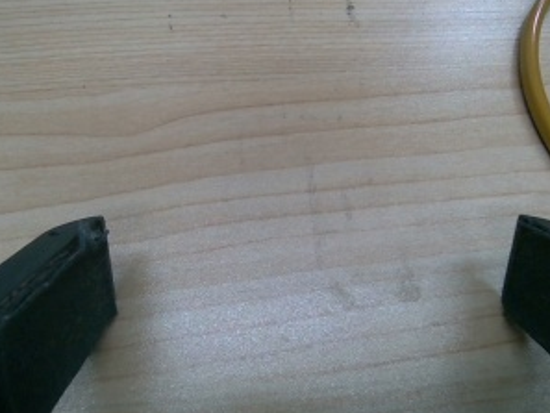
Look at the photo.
The extra depth of the surface at (439, 126) over the surface at (549, 243) is 52 mm.
From the look of it, the wooden table at (225, 125) is 125 mm from the camera.
Taking depth into account, the wooden table at (225, 125) and the surface at (189, 334) are 63 mm apart.
The surface at (397, 400) appears at a camera distance of 94 mm.
Relative to the camera, the surface at (410, 265) sits at a depth of 107 mm.
The vector from the surface at (549, 243) to the surface at (439, 126) has a length of 61 mm.
The surface at (250, 252) sits 108 mm from the camera.
In this image, the depth of the surface at (445, 337) is roughly 100 mm.
